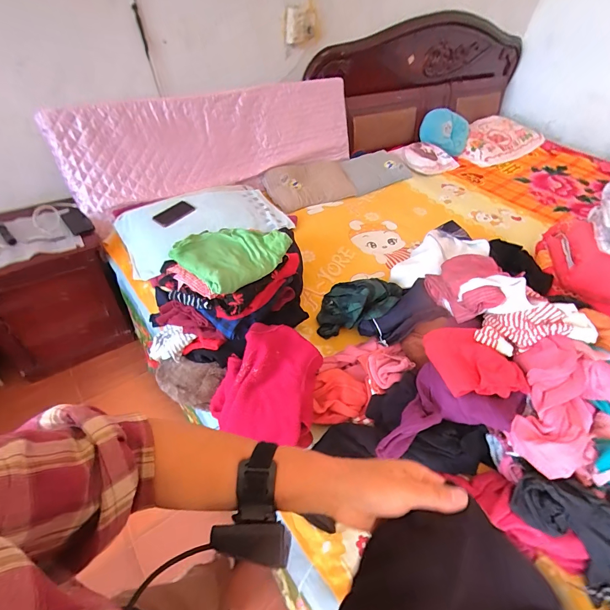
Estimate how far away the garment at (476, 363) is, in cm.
87.7
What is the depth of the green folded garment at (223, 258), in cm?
91.0
